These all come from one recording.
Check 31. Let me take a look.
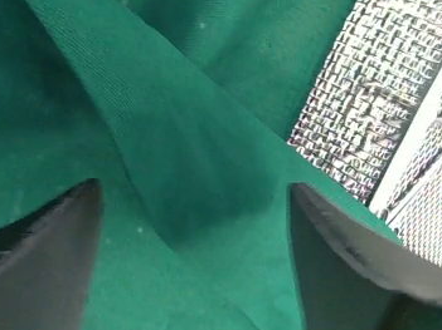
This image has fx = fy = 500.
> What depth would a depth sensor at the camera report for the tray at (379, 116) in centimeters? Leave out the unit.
21.3
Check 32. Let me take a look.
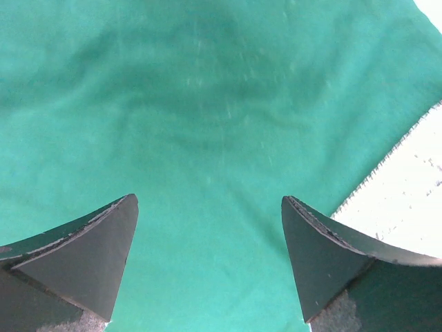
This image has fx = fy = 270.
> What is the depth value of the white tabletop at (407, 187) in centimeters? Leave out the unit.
27.7
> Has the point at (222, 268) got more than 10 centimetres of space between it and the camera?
Yes.
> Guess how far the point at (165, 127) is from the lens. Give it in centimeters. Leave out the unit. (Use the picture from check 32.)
21.6
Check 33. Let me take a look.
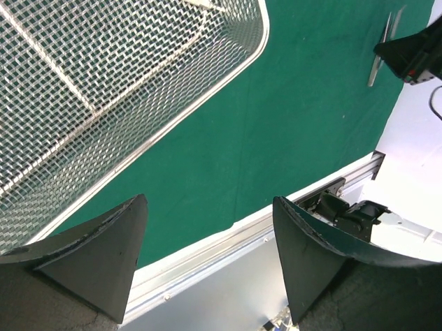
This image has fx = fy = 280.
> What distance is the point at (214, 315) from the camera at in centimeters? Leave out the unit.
61.5
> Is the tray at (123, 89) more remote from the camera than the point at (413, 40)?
No.
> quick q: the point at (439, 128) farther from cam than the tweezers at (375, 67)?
Yes.
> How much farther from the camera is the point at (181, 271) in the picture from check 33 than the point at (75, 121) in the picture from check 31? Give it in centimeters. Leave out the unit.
28.1
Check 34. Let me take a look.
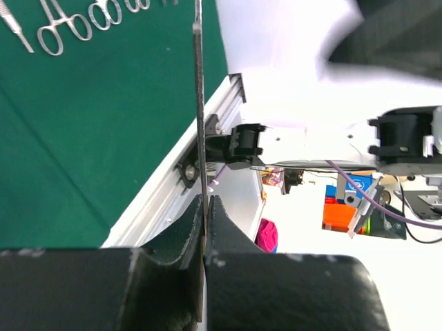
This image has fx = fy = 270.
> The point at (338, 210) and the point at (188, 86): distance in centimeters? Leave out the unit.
267.2
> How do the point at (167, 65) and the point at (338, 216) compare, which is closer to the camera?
point at (167, 65)
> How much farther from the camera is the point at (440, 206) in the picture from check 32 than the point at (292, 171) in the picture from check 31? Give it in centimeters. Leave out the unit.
11.9
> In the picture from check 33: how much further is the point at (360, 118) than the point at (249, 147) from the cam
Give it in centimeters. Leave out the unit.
19.5
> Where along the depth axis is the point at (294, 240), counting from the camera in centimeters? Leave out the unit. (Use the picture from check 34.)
275.5
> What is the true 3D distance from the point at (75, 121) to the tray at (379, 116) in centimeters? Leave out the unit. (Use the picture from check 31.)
12.6
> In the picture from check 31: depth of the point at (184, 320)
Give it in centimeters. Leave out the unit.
22.6
